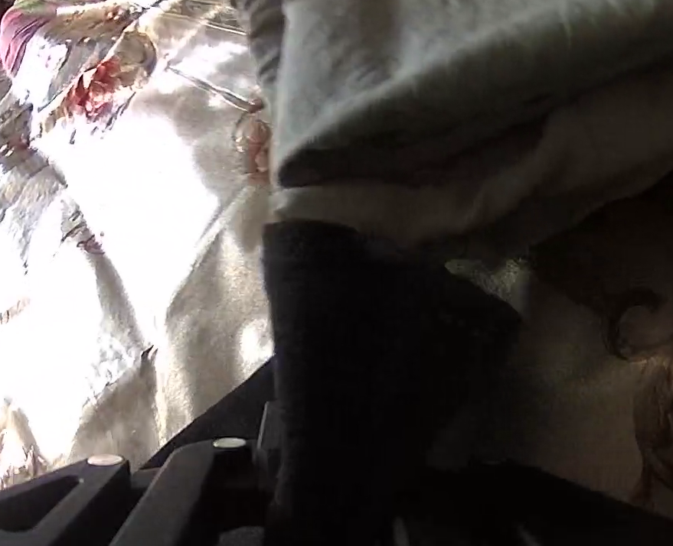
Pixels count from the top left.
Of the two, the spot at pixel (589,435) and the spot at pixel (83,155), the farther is the spot at pixel (83,155).
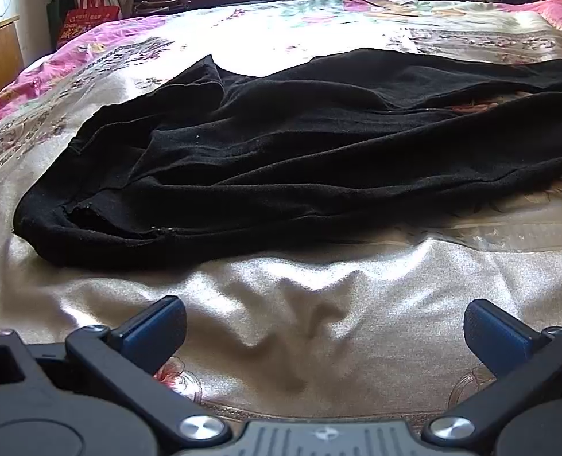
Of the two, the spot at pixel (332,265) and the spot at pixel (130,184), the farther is the spot at pixel (130,184).
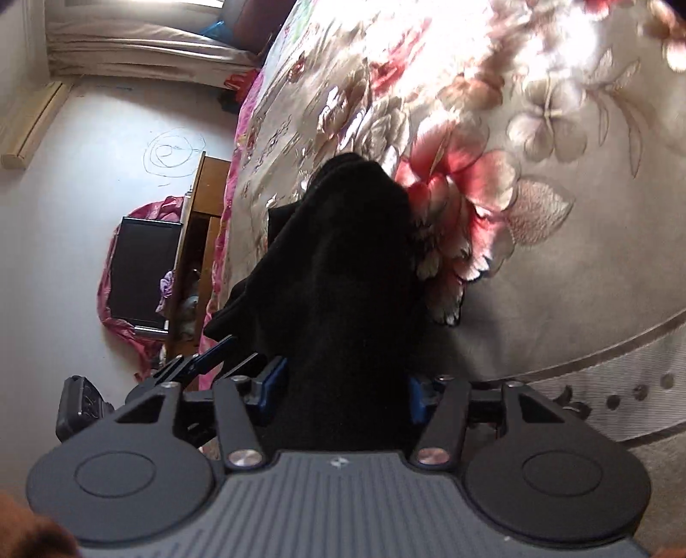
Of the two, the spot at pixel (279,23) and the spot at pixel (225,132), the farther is the spot at pixel (225,132).
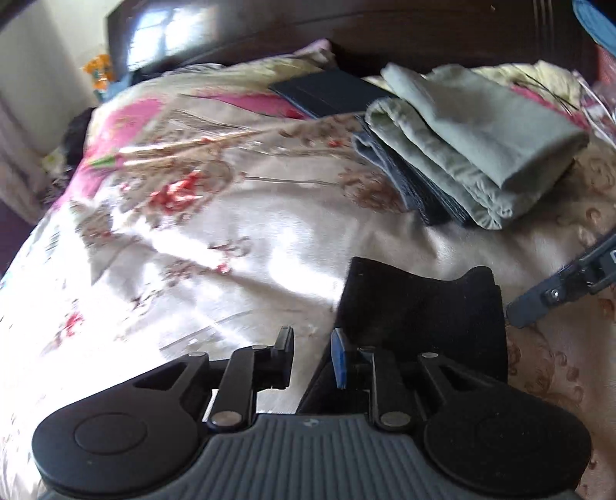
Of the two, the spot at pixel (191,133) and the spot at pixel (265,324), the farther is the spot at pixel (191,133).
